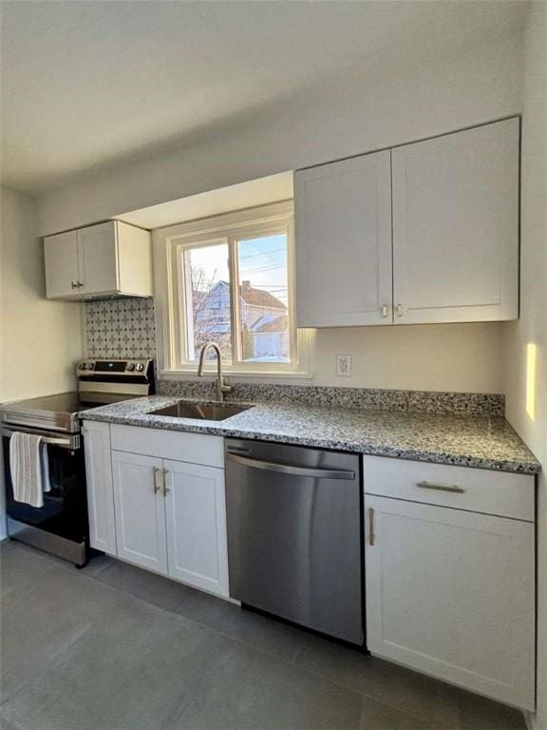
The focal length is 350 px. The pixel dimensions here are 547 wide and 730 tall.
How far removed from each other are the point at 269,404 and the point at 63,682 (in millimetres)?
1448

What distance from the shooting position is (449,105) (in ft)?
4.47

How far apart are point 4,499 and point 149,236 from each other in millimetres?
2047

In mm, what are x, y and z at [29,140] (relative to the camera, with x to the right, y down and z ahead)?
(-1281, -1181, 1841)

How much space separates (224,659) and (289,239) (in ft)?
6.86

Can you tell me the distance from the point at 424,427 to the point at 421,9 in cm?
148

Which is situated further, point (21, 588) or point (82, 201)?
point (82, 201)

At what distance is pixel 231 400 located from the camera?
86.6 inches

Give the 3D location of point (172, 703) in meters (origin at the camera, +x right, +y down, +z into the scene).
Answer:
(-0.36, 1.22, 1.26)

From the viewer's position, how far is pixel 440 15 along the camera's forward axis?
1177mm

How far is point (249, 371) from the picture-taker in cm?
226

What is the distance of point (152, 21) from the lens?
46.0 inches

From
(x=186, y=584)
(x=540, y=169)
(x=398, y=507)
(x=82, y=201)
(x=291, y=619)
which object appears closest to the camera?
(x=540, y=169)

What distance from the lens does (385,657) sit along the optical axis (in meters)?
1.34

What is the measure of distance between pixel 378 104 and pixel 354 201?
1.31 ft

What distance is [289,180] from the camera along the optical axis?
1.76m

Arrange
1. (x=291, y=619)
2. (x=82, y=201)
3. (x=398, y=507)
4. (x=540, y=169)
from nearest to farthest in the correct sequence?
(x=540, y=169), (x=398, y=507), (x=291, y=619), (x=82, y=201)

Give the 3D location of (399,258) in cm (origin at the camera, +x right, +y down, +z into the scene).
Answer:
(53, -45, 147)

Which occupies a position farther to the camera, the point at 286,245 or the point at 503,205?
the point at 286,245

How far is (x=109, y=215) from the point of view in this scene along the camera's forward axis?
222 cm

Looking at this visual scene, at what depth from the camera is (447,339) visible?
169 cm

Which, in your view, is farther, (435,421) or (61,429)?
(61,429)

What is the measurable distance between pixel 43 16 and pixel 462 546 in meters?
2.22
